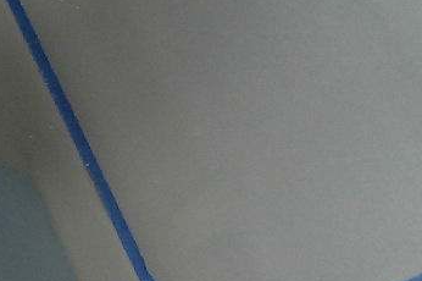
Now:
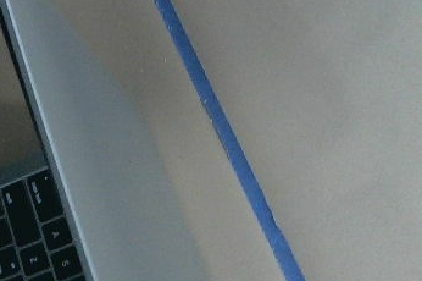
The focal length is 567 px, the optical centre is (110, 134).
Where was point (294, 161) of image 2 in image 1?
[161, 216]
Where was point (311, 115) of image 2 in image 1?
[174, 175]
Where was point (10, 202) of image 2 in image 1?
out of view
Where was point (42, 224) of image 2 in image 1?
out of view
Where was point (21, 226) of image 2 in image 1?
out of view
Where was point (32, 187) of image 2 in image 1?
out of view
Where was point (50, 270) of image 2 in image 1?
out of view
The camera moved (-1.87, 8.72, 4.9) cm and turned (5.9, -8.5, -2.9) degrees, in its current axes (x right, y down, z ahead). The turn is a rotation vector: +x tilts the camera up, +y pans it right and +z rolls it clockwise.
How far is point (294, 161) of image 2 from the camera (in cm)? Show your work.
In image 1: (161, 216)
Lens distortion: small
With the camera's turn undone = (161, 216) rotated by (-5.9, 8.5, 2.9) degrees = (244, 284)
Parallax in y = 284 - 161 = 123 px
Pixels from centre = 284 - 134 = 150 px
Depth = (focal length · move down - pixels from centre · move ahead) / parallax = (567 · 8.72 - 150 · 4.9) / 123 = (4944.24 - 735) / 123 = 4209.24 / 123 = 34.2 cm
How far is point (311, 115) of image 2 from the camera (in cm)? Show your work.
In image 1: (174, 175)
Lens distortion: small
With the camera's turn undone = (174, 175) rotated by (-5.9, 8.5, 2.9) degrees = (259, 242)
Parallax in y = 242 - 115 = 127 px
Pixels from centre = 242 - 134 = 108 px
Depth = (focal length · move down - pixels from centre · move ahead) / parallax = (567 · 8.72 - 108 · 4.9) / 127 = (4944.24 - 529.2) / 127 = 4415.04 / 127 = 34.8 cm
